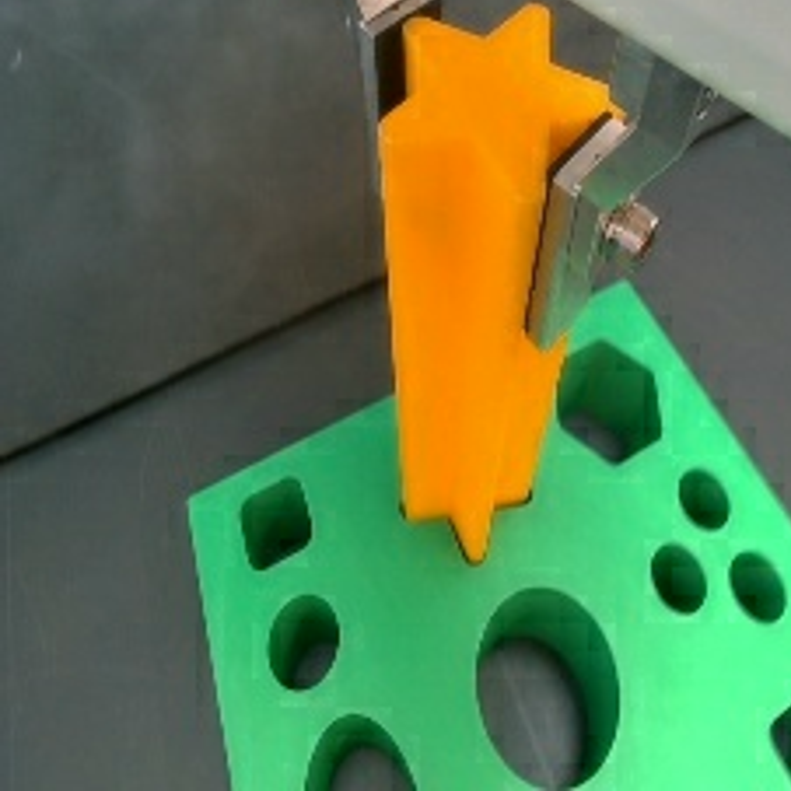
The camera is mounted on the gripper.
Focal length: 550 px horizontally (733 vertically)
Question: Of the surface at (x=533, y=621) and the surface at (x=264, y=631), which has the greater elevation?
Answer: The surface at (x=264, y=631)

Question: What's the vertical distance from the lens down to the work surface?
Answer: 26.5cm

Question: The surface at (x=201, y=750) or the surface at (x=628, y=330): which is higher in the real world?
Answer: The surface at (x=628, y=330)

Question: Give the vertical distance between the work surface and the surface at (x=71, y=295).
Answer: 4.5cm

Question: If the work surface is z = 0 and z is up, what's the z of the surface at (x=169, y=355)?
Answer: 1.6cm

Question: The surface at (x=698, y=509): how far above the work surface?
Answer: 3.3cm

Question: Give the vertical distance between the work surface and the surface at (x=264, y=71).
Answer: 9.1cm

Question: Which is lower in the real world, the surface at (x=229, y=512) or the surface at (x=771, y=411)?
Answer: The surface at (x=771, y=411)

